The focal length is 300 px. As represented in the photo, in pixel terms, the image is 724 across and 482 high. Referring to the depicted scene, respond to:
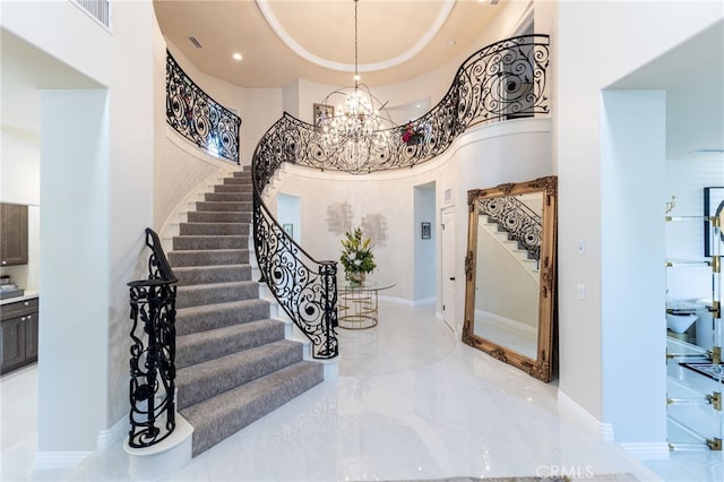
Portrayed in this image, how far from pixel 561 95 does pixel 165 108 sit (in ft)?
16.9

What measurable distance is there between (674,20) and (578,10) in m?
1.09

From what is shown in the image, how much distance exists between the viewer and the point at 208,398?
2629mm

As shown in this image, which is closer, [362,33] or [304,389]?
[304,389]

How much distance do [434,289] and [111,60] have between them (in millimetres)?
7200

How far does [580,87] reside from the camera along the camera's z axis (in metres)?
2.68

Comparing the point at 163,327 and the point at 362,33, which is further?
the point at 362,33

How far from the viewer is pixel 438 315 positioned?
6250mm

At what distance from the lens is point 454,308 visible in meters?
5.41

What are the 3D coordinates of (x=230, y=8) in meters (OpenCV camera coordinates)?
(-2.41, -4.26, 5.43)

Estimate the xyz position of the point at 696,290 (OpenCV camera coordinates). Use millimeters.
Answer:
(5754, 847, 5102)

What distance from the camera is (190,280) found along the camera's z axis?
370cm

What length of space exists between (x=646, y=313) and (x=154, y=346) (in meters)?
3.87

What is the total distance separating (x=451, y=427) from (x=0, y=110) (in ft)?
16.1

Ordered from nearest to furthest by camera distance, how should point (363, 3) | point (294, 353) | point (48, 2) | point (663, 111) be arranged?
1. point (48, 2)
2. point (663, 111)
3. point (294, 353)
4. point (363, 3)

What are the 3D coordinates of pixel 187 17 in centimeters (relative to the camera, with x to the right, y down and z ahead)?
(-333, -425, 564)

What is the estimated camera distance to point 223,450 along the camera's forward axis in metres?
2.30

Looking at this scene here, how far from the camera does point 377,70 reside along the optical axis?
7777 millimetres

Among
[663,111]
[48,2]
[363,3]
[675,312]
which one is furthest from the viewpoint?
[363,3]

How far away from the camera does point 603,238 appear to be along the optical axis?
8.11 feet

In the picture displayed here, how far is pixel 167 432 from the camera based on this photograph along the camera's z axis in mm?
2158

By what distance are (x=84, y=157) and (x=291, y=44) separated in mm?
5744

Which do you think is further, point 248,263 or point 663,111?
point 248,263
